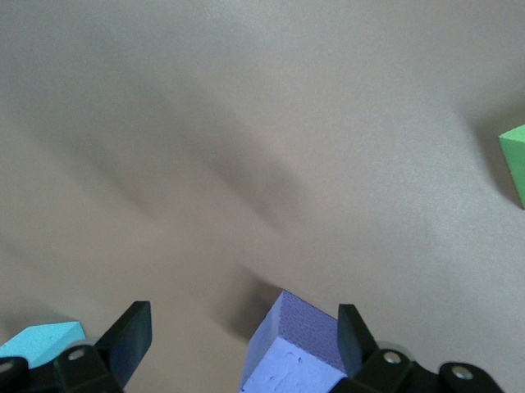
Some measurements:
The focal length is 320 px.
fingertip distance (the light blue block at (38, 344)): 22.8 centimeters
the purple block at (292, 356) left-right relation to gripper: Right
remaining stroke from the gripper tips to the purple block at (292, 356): 4.2 centimeters
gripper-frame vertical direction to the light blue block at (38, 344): Down
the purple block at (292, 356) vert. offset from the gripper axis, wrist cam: Down 4.6 centimeters
